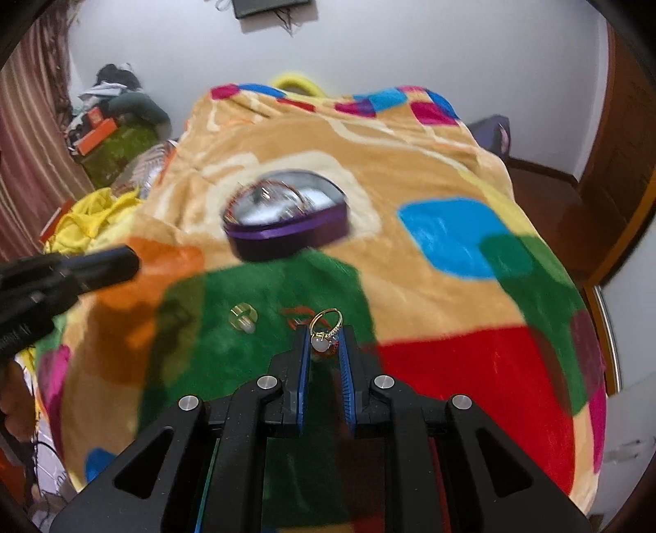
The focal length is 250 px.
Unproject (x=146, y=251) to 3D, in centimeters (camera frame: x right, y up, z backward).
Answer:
(-16.7, 1.9, -20.4)

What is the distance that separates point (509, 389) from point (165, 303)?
23.5 cm

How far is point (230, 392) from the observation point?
4.96 inches

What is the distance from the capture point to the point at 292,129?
320 mm

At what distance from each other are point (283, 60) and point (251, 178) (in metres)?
1.252

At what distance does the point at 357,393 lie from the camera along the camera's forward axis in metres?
0.075

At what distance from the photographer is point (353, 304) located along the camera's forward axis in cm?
15.3

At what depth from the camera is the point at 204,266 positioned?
20.0 centimetres

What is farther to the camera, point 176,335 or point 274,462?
point 176,335

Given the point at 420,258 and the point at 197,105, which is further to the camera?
the point at 197,105

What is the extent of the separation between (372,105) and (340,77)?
2.462ft

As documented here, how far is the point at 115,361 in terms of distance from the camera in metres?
0.125

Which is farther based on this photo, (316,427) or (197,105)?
(197,105)

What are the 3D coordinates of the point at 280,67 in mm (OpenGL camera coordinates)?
(-212, 1113, -1039)

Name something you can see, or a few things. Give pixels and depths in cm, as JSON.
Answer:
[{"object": "pale stone", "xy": [320, 344], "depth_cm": 12.3}]

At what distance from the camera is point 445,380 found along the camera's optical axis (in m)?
0.114

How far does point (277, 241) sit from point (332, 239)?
0.043m

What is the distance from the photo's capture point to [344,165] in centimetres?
28.0
